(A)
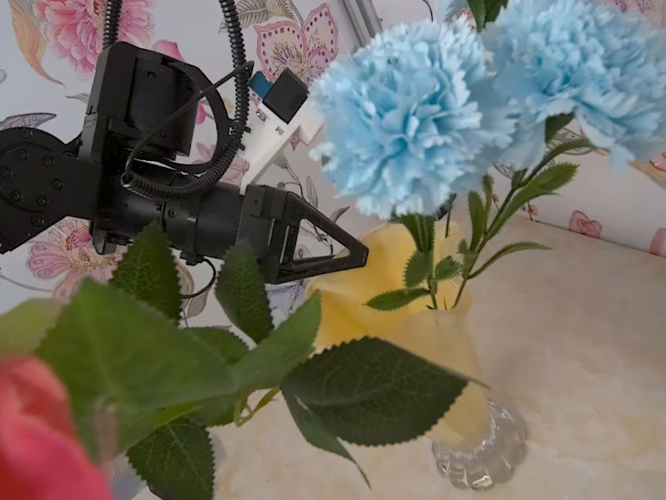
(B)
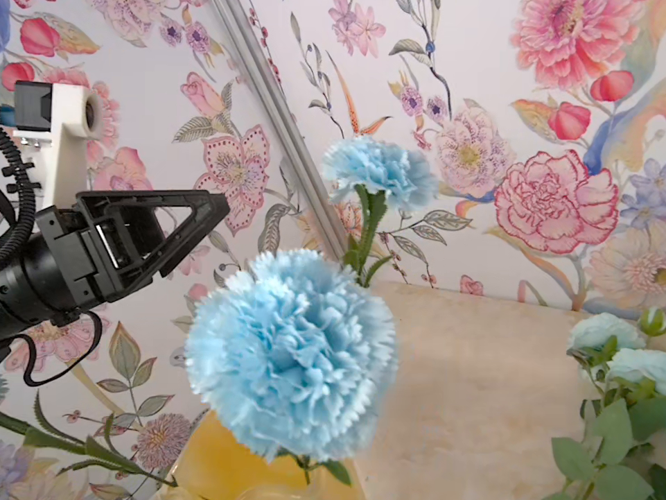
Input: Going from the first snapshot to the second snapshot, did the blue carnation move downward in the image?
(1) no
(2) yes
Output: 2
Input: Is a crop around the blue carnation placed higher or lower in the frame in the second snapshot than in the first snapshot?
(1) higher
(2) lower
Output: 2
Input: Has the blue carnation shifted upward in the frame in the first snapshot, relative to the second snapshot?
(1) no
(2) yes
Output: 2
